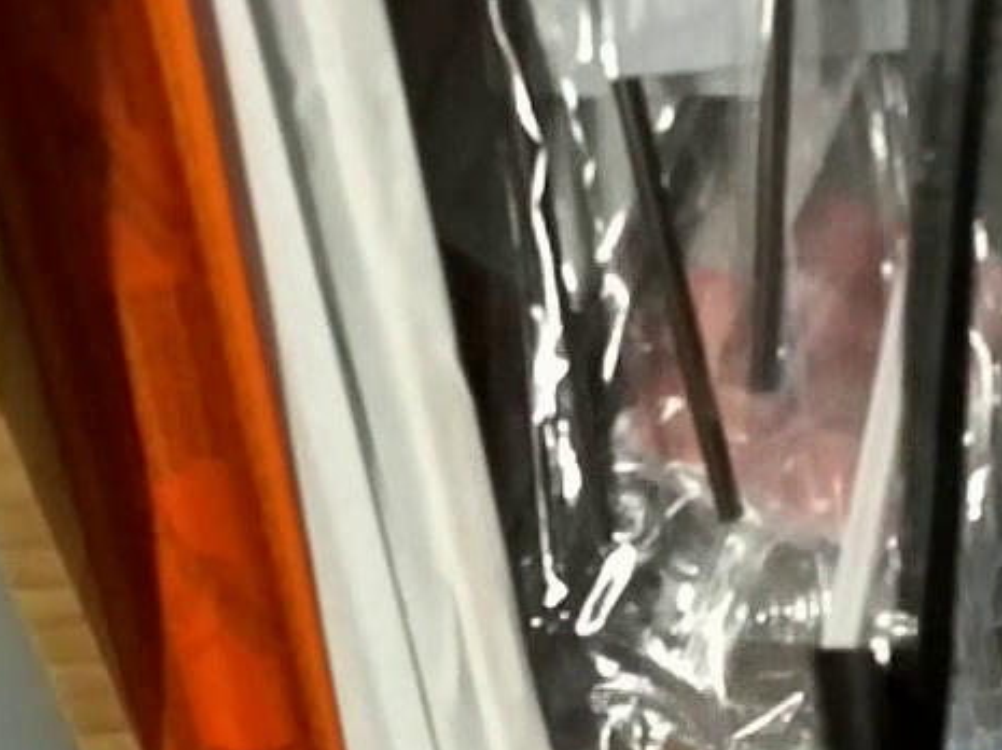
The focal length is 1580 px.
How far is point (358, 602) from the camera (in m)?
0.219
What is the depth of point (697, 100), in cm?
20.0
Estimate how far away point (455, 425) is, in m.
0.210
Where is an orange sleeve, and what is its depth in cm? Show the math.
Pixel: (160, 391)
Endpoints: (42, 392), (265, 345)
Size in the image = sqrt((265 - 42)^2 + (392 - 345)^2) = 228 px
Physical size: about 2.9 cm
Depth = focal length * physical size / size in the image = 1580 * 2.9 / 228 = 20.1 cm
